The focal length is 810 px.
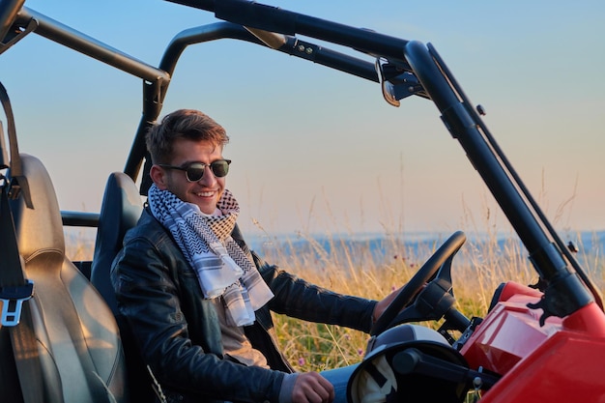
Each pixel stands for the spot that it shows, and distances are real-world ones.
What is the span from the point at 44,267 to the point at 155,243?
0.36 m

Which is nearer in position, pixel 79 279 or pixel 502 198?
pixel 502 198

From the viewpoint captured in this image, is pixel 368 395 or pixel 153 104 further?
pixel 153 104

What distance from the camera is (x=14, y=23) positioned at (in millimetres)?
2346

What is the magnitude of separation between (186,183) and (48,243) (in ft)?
1.80

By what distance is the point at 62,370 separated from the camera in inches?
89.0

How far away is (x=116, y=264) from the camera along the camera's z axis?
2670 mm

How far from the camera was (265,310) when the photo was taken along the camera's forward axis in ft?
9.78

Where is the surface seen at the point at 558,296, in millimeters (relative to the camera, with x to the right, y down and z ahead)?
(551, 204, 1746)

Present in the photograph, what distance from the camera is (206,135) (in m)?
2.82

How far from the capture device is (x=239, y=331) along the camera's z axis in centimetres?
281

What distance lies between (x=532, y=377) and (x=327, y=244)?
15.4 feet

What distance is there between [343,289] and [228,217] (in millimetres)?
3142

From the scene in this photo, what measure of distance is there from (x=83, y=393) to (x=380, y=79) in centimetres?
121

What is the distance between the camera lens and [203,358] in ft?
8.05

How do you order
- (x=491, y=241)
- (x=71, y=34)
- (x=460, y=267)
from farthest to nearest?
(x=460, y=267)
(x=491, y=241)
(x=71, y=34)

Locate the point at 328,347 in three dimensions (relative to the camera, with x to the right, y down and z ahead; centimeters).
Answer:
(17, 98, 543)

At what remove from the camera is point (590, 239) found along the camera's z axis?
20.1ft

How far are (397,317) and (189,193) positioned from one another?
83 centimetres

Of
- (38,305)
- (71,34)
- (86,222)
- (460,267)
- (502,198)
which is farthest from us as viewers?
(460,267)

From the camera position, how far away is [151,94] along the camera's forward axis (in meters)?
3.28

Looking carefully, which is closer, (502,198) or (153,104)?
(502,198)

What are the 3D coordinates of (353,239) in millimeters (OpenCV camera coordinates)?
(397, 295, 6348)
